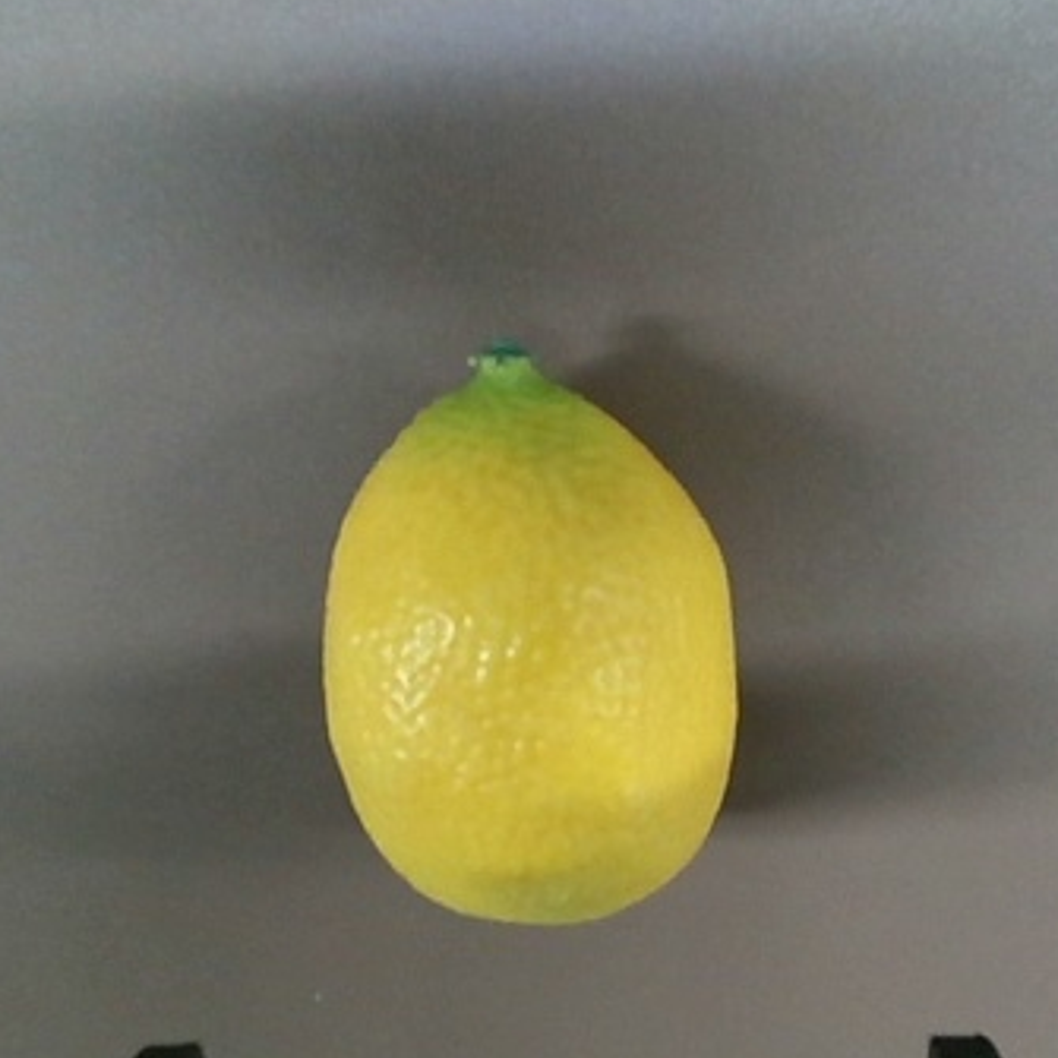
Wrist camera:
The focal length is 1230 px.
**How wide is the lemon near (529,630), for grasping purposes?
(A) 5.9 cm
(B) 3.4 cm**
A

